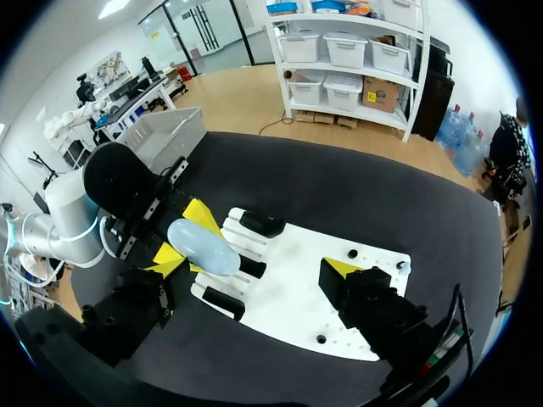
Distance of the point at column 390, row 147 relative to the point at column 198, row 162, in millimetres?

1482 millimetres.

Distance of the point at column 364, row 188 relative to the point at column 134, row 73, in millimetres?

4653 millimetres.

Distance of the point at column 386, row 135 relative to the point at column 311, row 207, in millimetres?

1526 millimetres.

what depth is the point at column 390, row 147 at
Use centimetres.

116.2 centimetres.

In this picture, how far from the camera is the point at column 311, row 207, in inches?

10.7 inches.

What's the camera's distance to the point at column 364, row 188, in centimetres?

26.4 centimetres.

